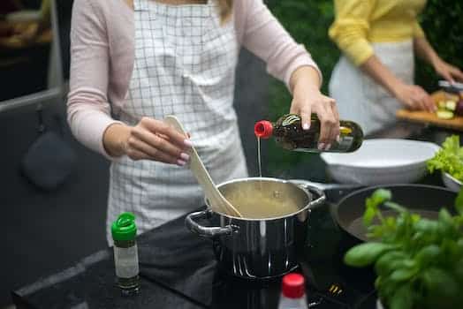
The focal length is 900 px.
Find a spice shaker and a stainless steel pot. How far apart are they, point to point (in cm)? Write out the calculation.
Spice shaker: at (125, 253), depth ≈ 167.2 cm
Stainless steel pot: at (258, 234), depth ≈ 161.1 cm
Difference in the image plane ≈ 24.9 cm
Depth difference = 167.2 - 161.1 = 6.1 cm
Distance = √(difference in the image plane² + depth difference²) = √(24.9² + 6.1²) = 25.6 cm
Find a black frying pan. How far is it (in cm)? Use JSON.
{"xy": [400, 196], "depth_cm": 192.0}
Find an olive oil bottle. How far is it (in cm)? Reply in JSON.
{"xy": [310, 136], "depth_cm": 190.1}
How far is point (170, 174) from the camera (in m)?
2.187
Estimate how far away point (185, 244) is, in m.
1.849
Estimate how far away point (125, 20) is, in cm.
205.3
